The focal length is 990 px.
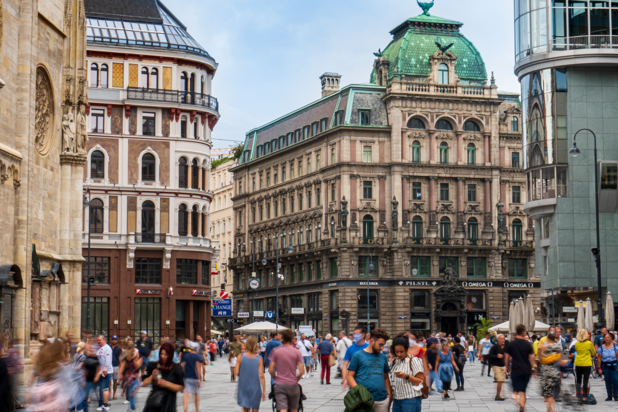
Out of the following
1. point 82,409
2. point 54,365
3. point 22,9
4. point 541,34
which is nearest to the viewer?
point 54,365

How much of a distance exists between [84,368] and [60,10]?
68.3 feet

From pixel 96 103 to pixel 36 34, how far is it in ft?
103

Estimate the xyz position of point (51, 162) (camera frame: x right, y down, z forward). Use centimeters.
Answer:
(-1000, -167, 3871)

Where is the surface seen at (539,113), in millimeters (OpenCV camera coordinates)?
(14863, -5954, 63628)

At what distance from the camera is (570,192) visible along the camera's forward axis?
2478 inches

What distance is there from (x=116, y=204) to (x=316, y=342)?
16.3 m

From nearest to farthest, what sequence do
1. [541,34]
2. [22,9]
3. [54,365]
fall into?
[54,365] → [22,9] → [541,34]

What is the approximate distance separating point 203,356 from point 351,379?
17918 millimetres

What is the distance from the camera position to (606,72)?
62161 millimetres

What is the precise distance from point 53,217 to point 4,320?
300 inches

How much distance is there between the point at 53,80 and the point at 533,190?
36.4 metres

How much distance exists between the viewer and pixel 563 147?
206 ft

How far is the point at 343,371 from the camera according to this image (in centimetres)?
2525

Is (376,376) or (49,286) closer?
(376,376)

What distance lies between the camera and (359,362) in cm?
1315

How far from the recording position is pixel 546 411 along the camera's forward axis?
21867 millimetres

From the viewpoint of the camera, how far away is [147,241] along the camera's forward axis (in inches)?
2647

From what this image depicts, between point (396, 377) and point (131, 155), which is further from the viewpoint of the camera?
point (131, 155)

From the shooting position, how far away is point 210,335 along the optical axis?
7127 cm

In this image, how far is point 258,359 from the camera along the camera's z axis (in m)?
17.1

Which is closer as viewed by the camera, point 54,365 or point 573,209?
point 54,365

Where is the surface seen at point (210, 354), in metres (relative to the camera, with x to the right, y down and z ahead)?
(-6.08, 9.19, 61.44)
